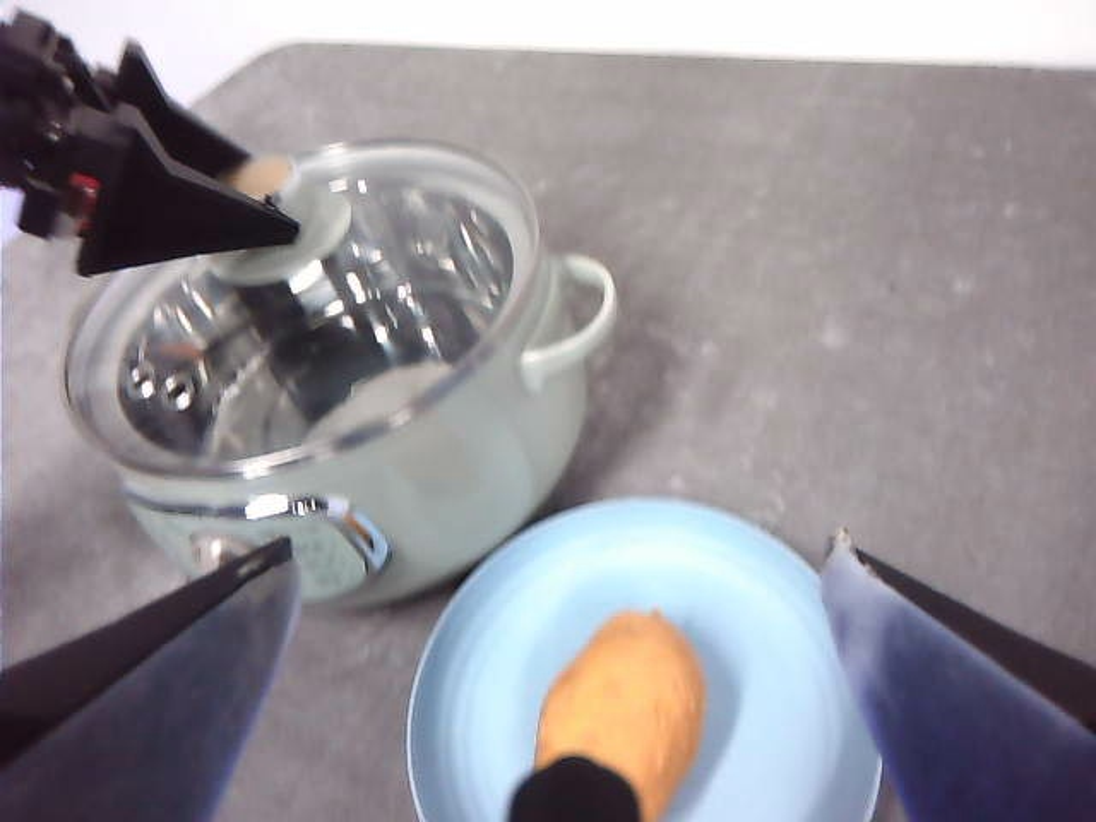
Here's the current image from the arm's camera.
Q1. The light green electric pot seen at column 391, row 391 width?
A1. About 22.1 centimetres.

